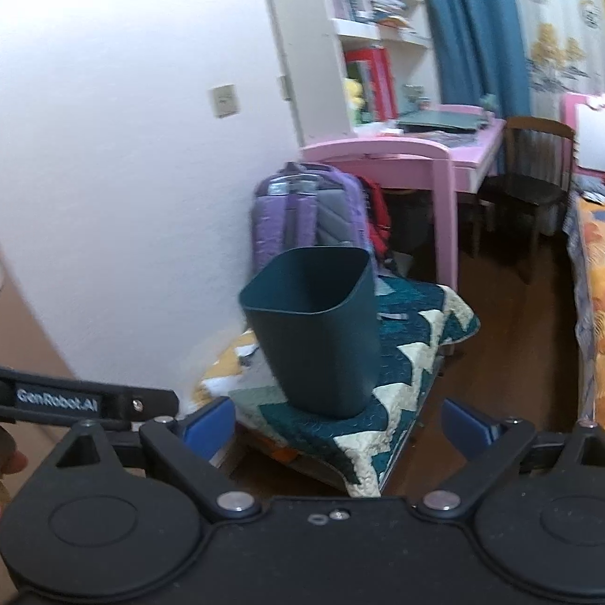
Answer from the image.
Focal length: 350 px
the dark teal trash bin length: 35.1 cm
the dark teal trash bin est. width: 22.6 cm
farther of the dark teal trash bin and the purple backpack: The purple backpack
